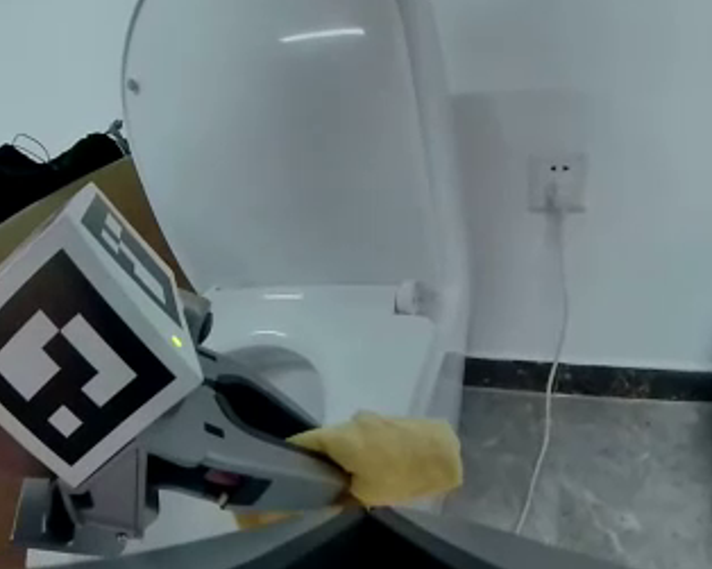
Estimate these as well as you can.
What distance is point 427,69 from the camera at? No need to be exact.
~0.28 metres
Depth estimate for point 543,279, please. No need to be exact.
~0.55 metres
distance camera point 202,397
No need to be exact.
~0.15 metres
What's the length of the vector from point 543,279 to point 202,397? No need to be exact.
~0.56 metres
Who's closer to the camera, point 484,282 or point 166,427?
Point 166,427
